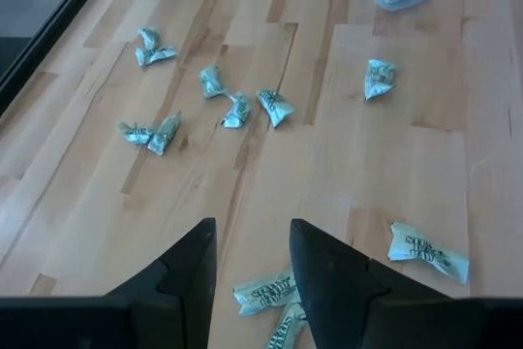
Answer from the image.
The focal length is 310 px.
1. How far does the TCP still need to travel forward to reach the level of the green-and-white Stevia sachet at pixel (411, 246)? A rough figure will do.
About 10 centimeters
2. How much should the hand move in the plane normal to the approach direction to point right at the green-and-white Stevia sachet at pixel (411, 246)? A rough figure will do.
13 centimeters to the right, 7 centimeters down
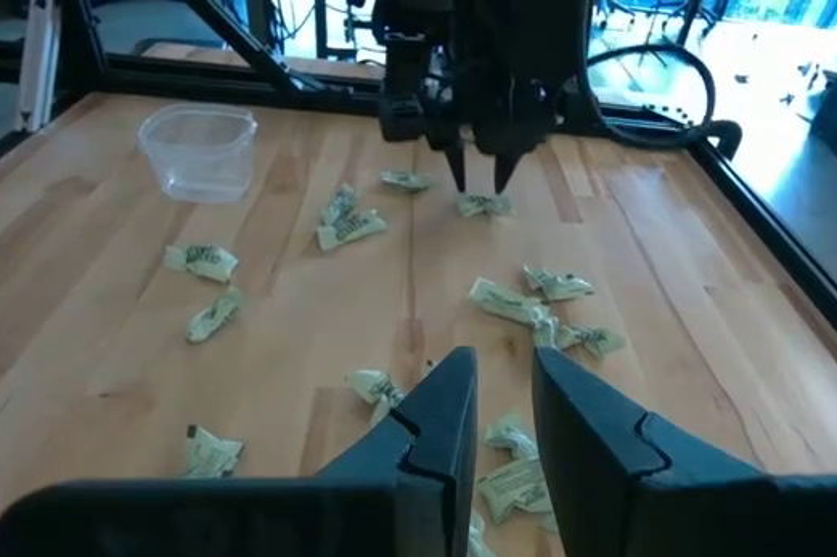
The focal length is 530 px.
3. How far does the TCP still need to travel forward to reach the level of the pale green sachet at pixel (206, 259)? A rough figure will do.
About 27 centimeters
